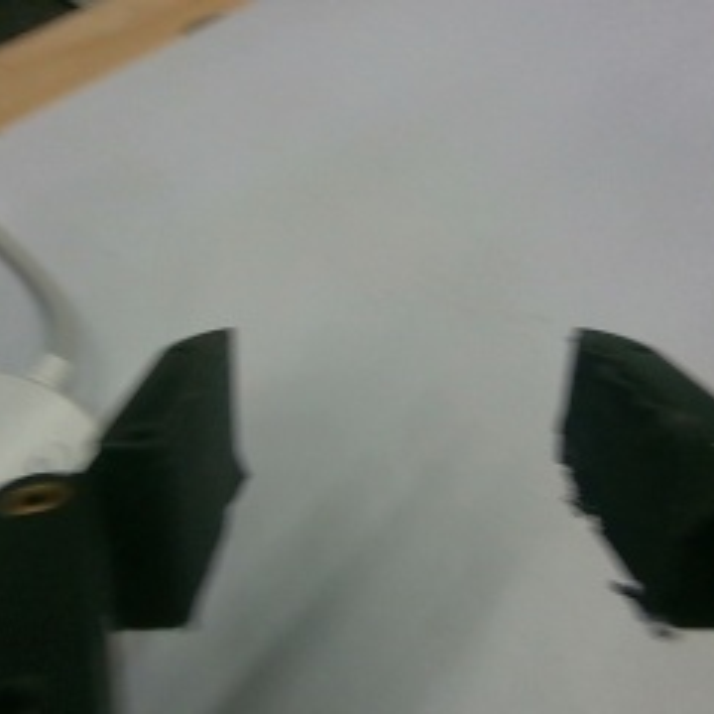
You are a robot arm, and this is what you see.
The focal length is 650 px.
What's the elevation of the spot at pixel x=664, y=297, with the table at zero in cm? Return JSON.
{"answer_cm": 0.0}
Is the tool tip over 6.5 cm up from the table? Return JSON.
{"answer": true}
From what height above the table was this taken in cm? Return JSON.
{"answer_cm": 18.7}
